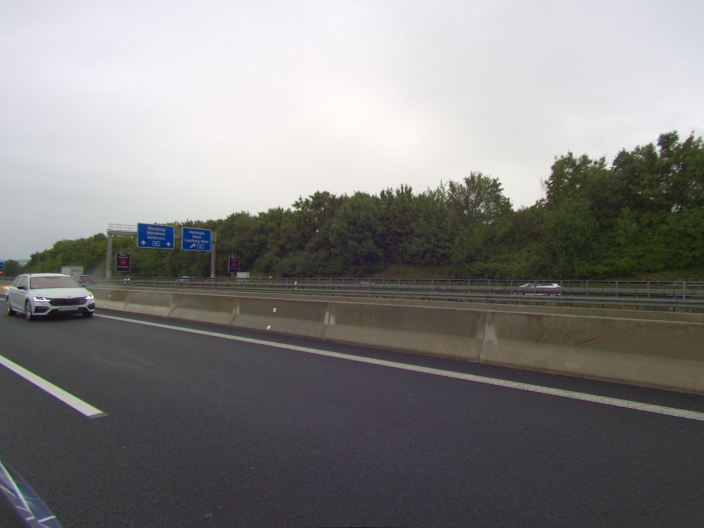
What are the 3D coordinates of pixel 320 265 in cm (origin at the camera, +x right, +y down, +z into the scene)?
(-446, 25, 6164)

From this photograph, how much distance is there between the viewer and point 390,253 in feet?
185

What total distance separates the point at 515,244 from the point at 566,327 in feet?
140

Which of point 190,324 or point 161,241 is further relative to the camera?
point 161,241

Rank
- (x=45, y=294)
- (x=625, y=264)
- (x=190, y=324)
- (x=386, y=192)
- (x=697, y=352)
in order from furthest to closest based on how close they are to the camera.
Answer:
(x=386, y=192)
(x=625, y=264)
(x=45, y=294)
(x=190, y=324)
(x=697, y=352)

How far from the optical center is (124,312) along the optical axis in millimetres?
16107

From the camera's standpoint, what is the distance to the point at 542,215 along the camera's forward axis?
44.3 meters

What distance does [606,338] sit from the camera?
229 inches

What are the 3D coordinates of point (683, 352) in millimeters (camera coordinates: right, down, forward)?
(4039, 1045, 5287)

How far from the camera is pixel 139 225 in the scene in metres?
65.1

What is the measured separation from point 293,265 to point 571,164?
1533 inches

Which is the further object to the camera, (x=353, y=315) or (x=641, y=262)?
(x=641, y=262)

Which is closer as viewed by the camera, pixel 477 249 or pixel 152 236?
pixel 477 249

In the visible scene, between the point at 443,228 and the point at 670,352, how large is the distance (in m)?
45.3

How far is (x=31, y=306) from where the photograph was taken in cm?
1464

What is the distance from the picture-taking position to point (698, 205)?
37202 millimetres

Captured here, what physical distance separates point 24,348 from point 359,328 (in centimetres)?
669

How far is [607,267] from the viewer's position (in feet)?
126

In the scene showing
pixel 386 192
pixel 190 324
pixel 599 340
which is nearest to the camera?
pixel 599 340

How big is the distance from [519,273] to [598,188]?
1063 centimetres

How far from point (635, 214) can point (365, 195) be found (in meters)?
35.6

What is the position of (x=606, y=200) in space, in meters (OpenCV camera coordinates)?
(26.06, -6.33, 44.42)

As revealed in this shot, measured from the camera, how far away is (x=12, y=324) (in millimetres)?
13613
